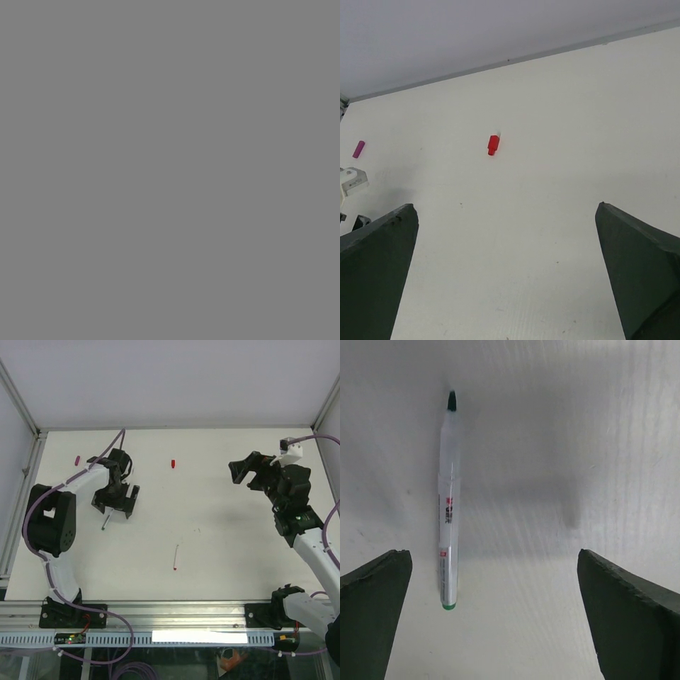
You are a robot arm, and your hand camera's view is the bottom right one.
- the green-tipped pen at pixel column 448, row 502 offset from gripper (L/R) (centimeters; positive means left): 2.1
